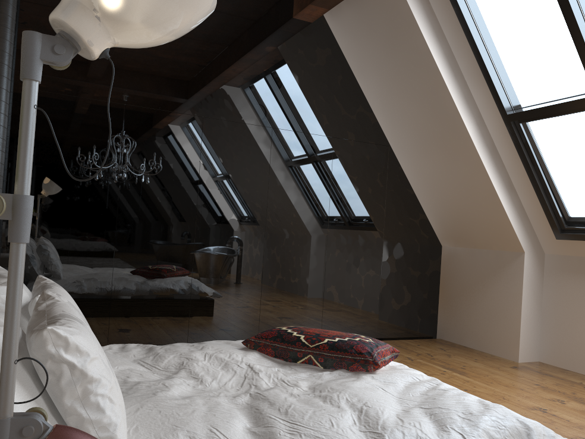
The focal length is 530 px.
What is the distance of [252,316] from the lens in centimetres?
483

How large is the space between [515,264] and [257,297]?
240 centimetres

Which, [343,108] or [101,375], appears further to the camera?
[343,108]

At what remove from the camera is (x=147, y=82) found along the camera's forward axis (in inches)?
174

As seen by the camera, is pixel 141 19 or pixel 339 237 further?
pixel 339 237

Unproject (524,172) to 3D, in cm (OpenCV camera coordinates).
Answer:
(200, -41, 456)

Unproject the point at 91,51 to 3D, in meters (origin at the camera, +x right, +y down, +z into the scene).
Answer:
(-0.32, -0.27, 0.84)

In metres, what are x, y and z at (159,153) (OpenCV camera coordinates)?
(-1.13, -0.56, 4.45)

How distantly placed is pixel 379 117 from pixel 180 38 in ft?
6.86

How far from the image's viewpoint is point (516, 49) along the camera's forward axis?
401 centimetres

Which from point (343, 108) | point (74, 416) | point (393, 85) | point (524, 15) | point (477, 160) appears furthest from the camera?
point (343, 108)

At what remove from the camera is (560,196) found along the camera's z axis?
4.50 m

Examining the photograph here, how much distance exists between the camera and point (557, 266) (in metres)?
4.79

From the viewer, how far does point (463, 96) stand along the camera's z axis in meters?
4.47

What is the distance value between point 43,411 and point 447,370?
156 inches

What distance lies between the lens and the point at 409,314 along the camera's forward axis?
560cm

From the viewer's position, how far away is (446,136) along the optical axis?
4751 millimetres

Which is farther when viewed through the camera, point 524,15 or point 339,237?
point 339,237

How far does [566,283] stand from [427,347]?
140cm

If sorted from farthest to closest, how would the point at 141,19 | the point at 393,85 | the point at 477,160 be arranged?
1. the point at 393,85
2. the point at 477,160
3. the point at 141,19

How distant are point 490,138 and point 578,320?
5.72 ft

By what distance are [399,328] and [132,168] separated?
10.3 feet

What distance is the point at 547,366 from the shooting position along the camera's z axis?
15.4ft
